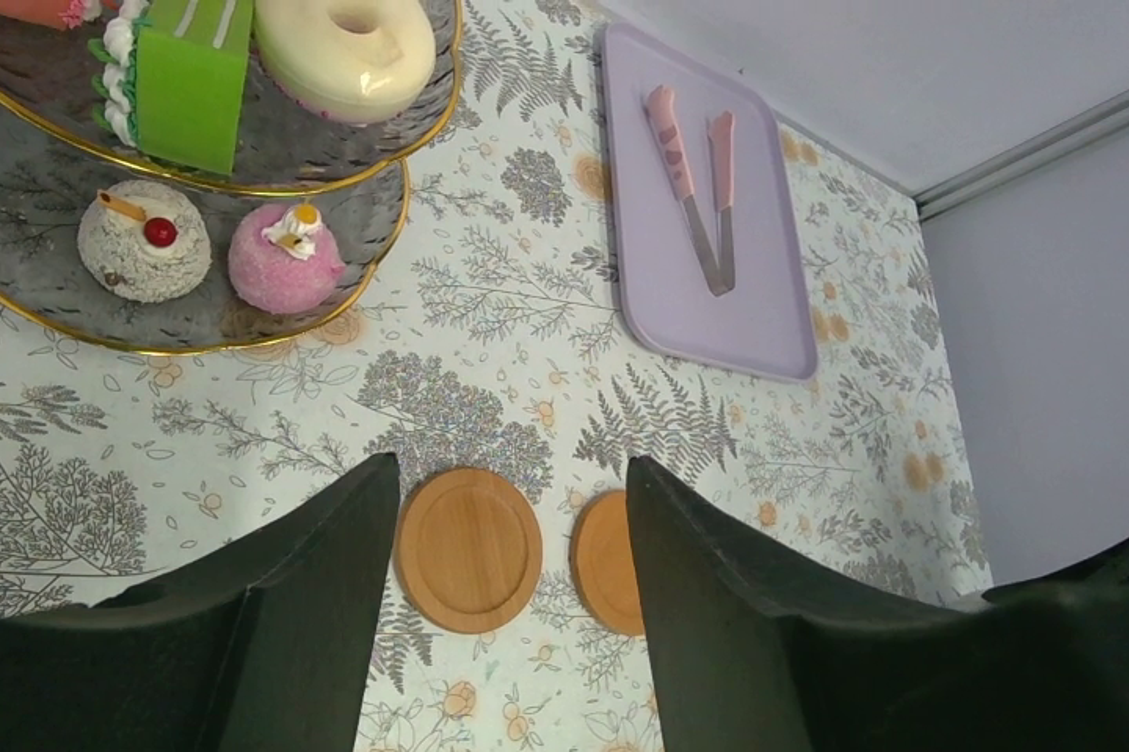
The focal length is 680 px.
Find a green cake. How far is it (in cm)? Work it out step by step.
Location: (171, 47)
Opposite edges: (104, 73), (241, 87)
Size in pixels = √((241 − 104)² + (87 − 73)²) = 138 px
Physical size ≈ 4.0 cm
Depth = focal length × physical size ÷ size in pixels = 680 × 4.0 ÷ 138 = 19.7 cm
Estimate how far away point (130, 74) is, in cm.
19.8
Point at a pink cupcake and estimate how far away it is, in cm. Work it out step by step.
Location: (287, 265)
Opposite edges: (233, 284), (331, 235)
Size in pixels = √((331 − 233)² + (284 − 235)²) = 110 px
Physical size ≈ 5.4 cm
Depth = focal length × physical size ÷ size in pixels = 680 × 5.4 ÷ 110 = 33.4 cm
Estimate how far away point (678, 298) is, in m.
0.529
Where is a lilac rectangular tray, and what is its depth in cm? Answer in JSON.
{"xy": [739, 329], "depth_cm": 56.1}
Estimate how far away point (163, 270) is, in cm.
30.6
